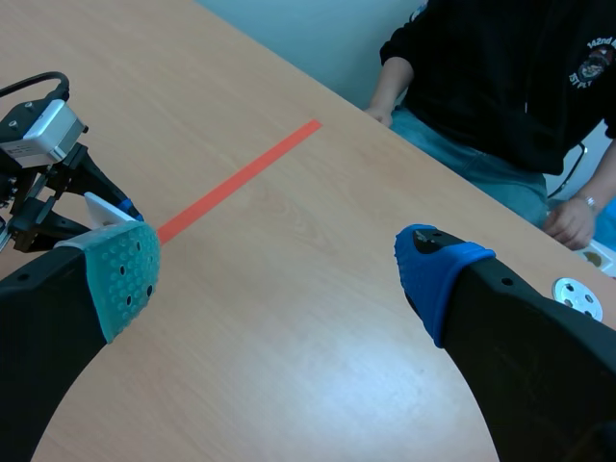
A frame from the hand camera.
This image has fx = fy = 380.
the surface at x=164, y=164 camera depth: 47.9 centimetres.
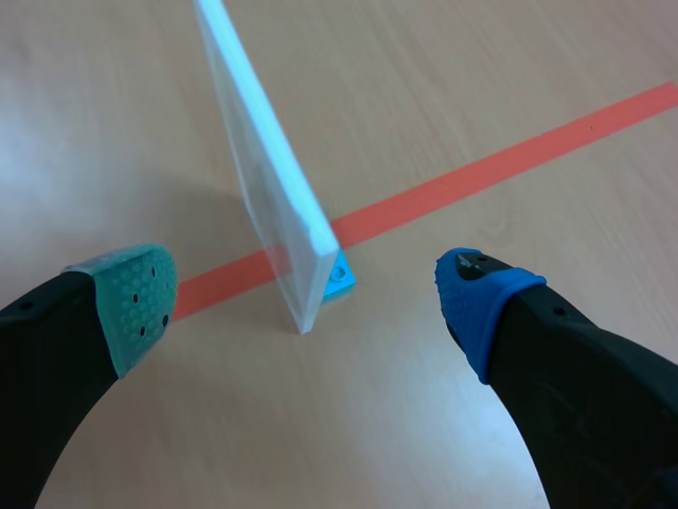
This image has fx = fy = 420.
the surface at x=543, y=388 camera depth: 8.5 centimetres.
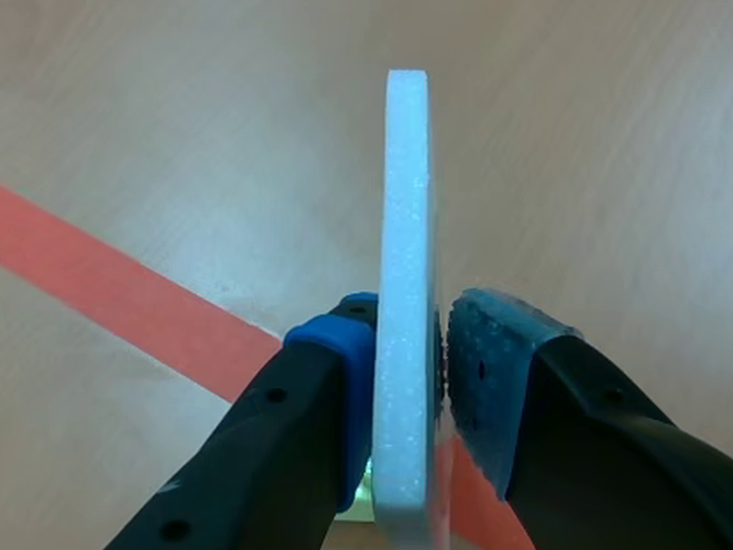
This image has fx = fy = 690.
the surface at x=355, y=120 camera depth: 20.7 centimetres.
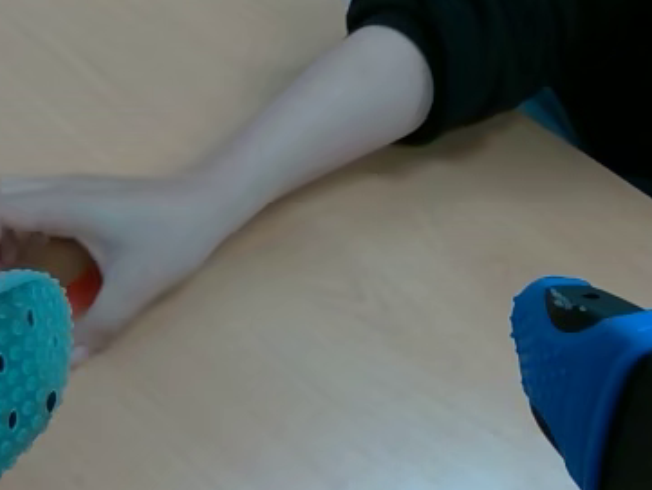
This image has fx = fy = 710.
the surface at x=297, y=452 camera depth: 40.0 centimetres.
